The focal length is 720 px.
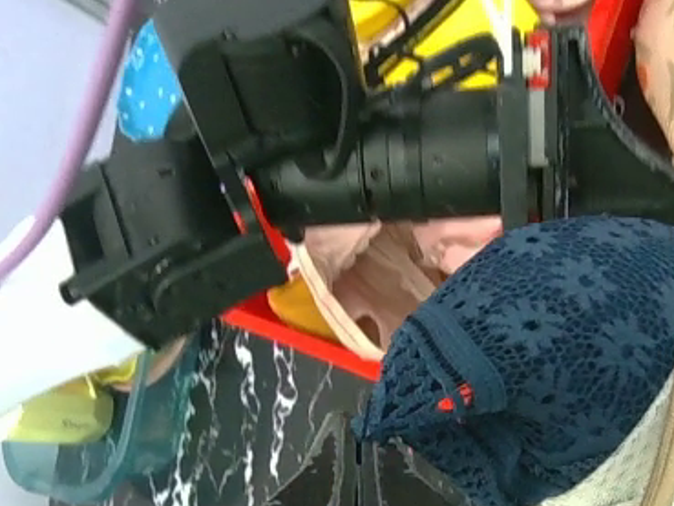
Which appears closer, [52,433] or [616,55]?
[616,55]

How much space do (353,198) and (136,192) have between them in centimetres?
8.8

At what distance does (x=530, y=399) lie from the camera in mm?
158

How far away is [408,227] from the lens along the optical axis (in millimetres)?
538

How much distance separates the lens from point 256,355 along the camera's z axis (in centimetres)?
68.6

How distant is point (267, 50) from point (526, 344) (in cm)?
14.3

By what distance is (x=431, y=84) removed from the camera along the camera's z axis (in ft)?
1.002

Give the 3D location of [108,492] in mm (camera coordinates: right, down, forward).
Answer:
(-216, 226, 662)

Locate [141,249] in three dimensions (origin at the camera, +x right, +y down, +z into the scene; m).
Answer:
(-0.076, -0.001, 0.285)

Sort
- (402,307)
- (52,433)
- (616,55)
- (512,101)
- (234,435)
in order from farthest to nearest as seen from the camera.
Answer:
(52,433)
(234,435)
(402,307)
(616,55)
(512,101)

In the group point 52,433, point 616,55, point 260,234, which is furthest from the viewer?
point 52,433

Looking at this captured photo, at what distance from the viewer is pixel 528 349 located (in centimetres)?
15.8

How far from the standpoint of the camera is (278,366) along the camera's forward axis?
663 mm

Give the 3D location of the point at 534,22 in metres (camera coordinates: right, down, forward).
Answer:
(0.126, -0.146, 0.469)

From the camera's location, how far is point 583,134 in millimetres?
285

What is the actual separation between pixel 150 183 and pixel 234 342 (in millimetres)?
437

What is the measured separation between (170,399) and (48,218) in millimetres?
494

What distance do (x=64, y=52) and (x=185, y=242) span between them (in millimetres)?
847

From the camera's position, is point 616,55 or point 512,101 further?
point 616,55

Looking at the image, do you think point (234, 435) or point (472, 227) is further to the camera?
point (234, 435)

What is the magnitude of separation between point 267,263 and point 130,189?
0.063m

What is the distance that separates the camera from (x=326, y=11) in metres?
0.249

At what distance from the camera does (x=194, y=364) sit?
74.2 centimetres
